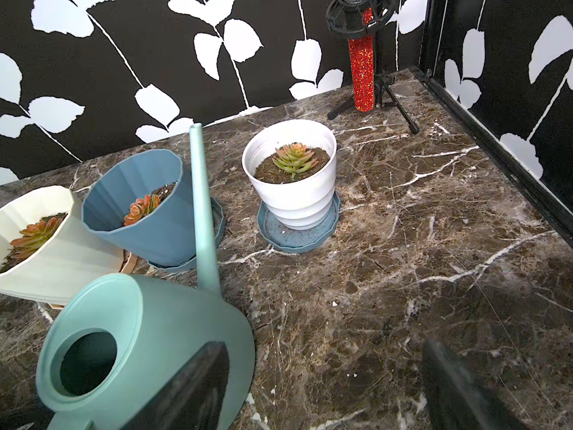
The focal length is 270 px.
left/right distance from the fingertips to the blue saucer at <291, 240>
Round it. Reply in plain English.

Lining my fingers up with the blue saucer at <291, 240> takes a sideways move of 5 centimeters left.

left or right of the jaws: the white pot at <297, 202>
Reply in plain English.

Aligning the TCP with the white pot at <297, 202> requires a shift to the left.

What's the approach distance from the fingertips to the white pot at <297, 202>? Round it. Reply in plain English.

Counting only the direction the gripper points, the white pot at <297, 202> is ahead of the jaw tips by 25 centimeters.

